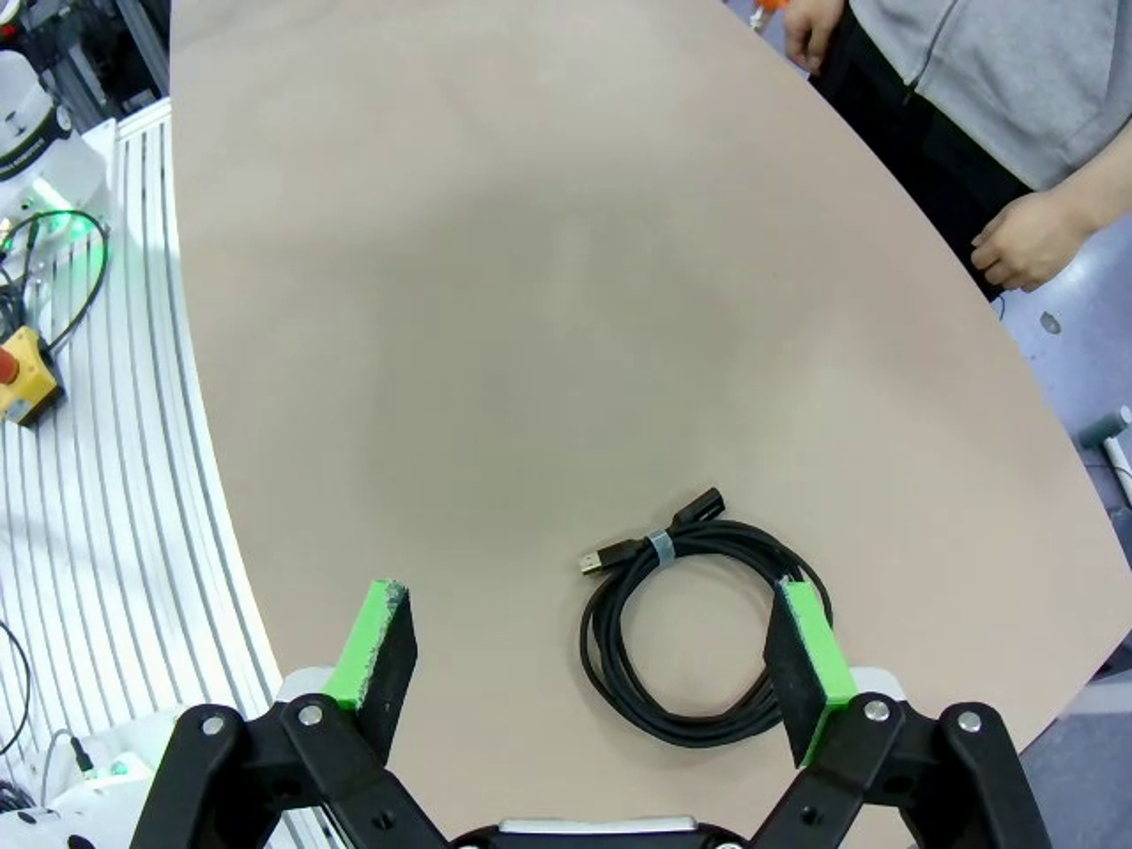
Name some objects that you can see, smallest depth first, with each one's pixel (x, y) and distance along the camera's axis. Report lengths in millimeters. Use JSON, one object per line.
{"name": "coiled black USB cable", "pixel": [696, 529], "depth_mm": 369}
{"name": "yellow emergency stop box", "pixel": [32, 388], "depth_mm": 514}

